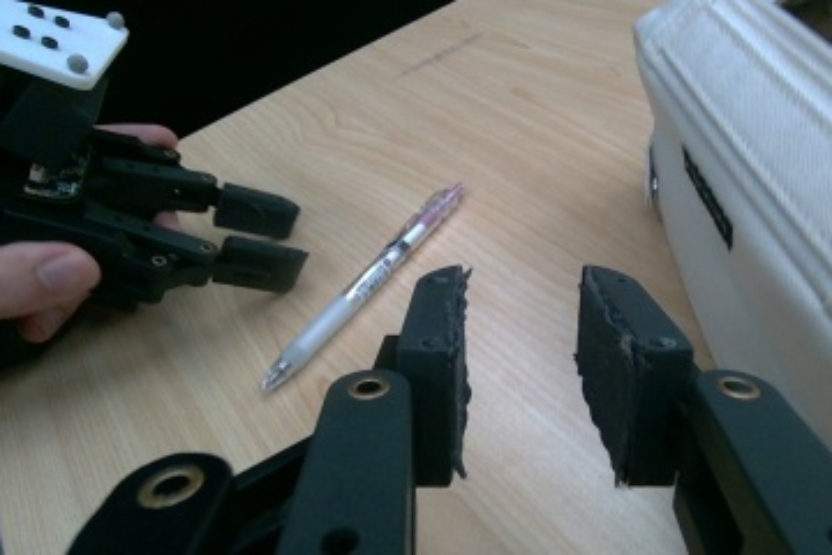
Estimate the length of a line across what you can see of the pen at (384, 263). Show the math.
Actual size ≈ 14.6 cm
Edges: (262, 390), (462, 184)
Size in pixels = sqrt((462 - 262)^2 + (390 - 184)^2) = 287 px
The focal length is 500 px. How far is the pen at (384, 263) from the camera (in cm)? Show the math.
Depth = focal length * actual size / size in pixels = 500 * 14.6 / 287 = 25.4 cm
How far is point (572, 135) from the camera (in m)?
0.312
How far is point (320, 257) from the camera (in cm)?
27.1
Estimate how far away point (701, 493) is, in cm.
7.0
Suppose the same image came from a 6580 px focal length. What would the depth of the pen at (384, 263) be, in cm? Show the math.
Depth = focal length * actual size / size in pixels = 6580 * 14.6 / 287 = 334.7 cm
